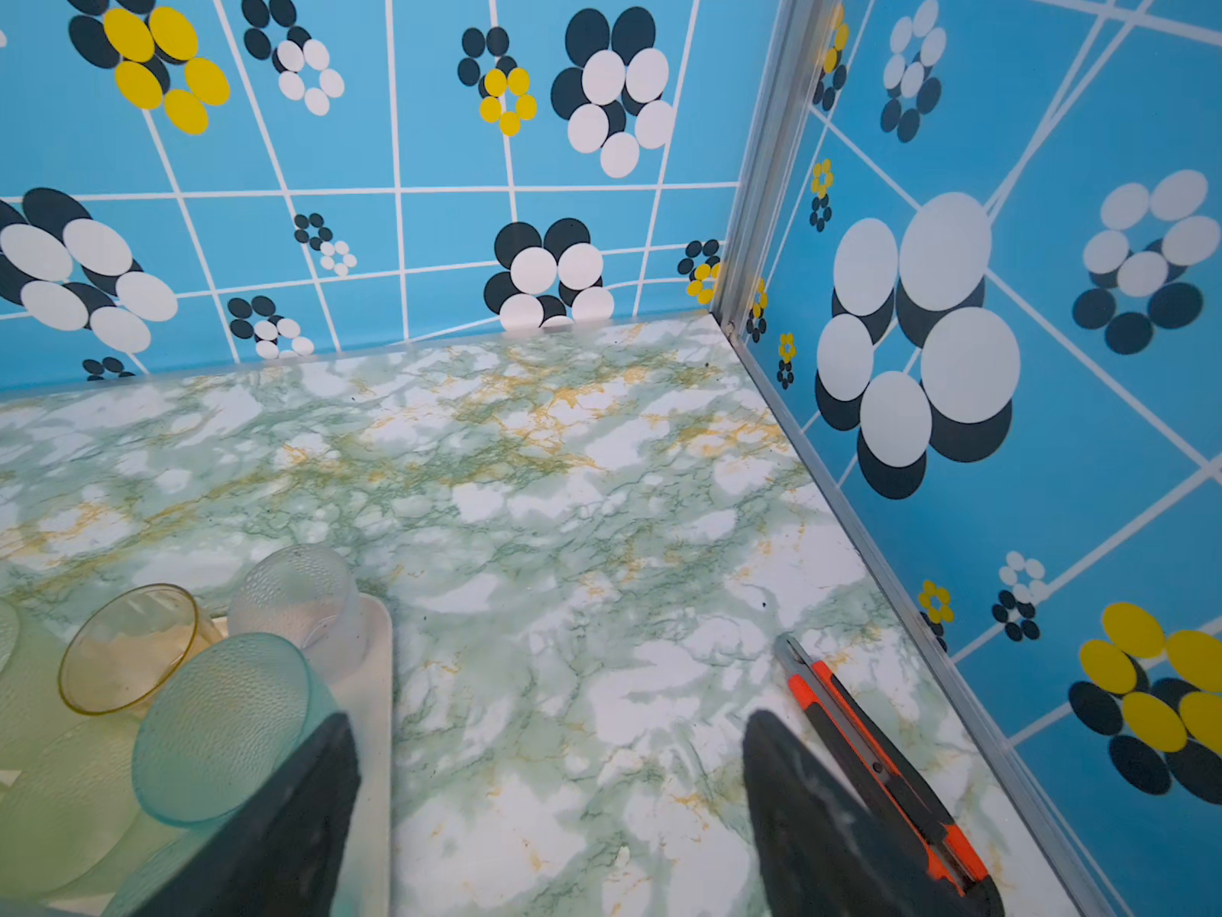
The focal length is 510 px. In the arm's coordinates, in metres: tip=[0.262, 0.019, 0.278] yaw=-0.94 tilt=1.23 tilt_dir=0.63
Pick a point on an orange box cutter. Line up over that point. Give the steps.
Orange box cutter: at (901, 800)
Going straight down, the gripper lands at: (547, 894)
Gap right in the image ≈ 0.206 m
Gap up in the image ≈ 0.036 m
Image right, in the arm's axes = (cos(yaw), sin(yaw)) = (cos(-0.94), sin(-0.94)) = (0.590, -0.808)
Image up, in the arm's axes = (-sin(yaw), cos(yaw)) = (0.808, 0.590)
Move = gap right * image right + gap up * image up = 0.206 * (0.590, -0.808) + 0.036 * (0.808, 0.590) = (0.151, -0.145) m
Goal = tip + move = (0.262, 0.019) + (0.151, -0.145) = (0.413, -0.126) m
Length of the move = sqrt(0.151^2 + (-0.145)^2) = 0.209 m
Lined up already (within 0.02 m)? 0.209 >= 0.02, so no
